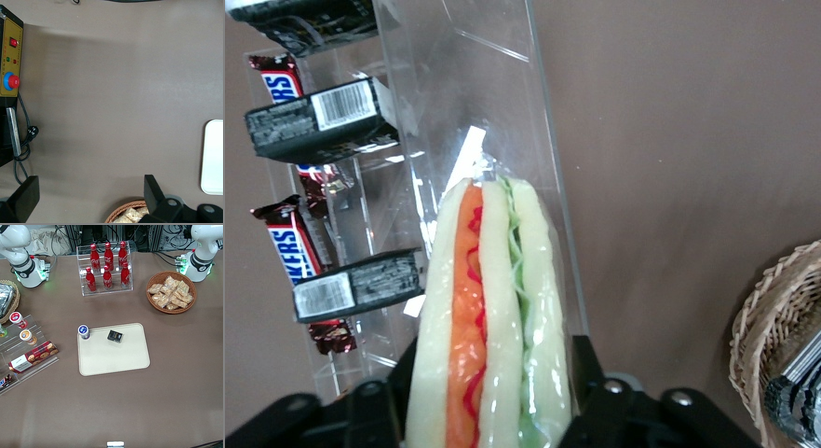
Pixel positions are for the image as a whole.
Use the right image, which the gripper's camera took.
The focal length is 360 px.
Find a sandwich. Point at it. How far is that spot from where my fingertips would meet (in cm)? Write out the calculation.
Where the fingertips would meet: at (504, 348), depth ≈ 15.5 cm
Sandwich: at (495, 318), depth ≈ 12.5 cm
Forward = object depth - fingertip depth = 12.5 - 15.5 = -3.0 cm
Right of the fingertips ≈ -0.1 cm
Down from the fingertips ≈ -2.1 cm
Total distance = √(forward² + right² + down²) = √((-3.0)² + (-0.1)² + (-2.1)²) = 3.7 cm
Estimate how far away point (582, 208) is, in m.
0.328
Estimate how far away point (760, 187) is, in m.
0.321
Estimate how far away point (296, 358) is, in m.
0.350
